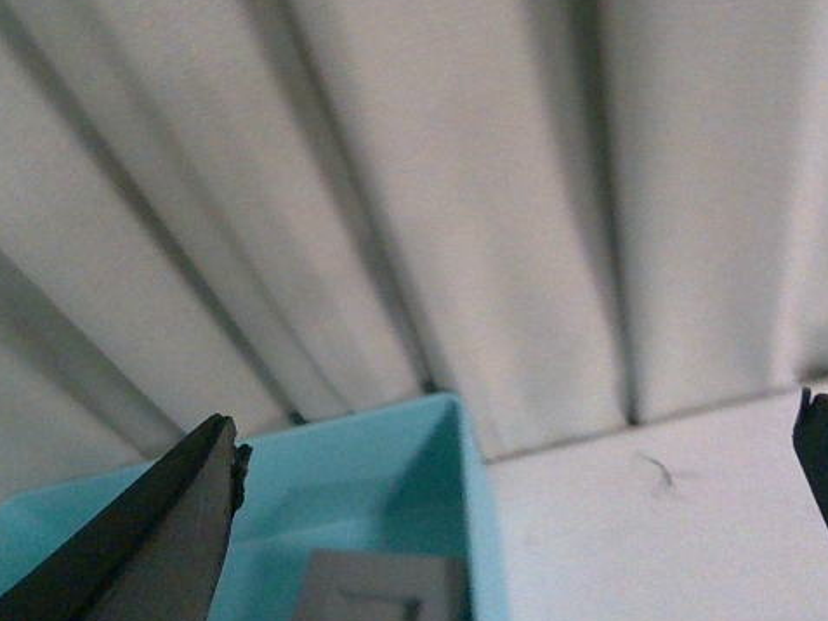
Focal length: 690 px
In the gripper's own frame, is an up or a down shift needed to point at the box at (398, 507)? down
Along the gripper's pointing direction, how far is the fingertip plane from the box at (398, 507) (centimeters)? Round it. 23 cm
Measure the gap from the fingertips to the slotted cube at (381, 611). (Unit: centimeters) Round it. 27 cm
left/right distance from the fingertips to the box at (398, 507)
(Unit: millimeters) left by 30 mm
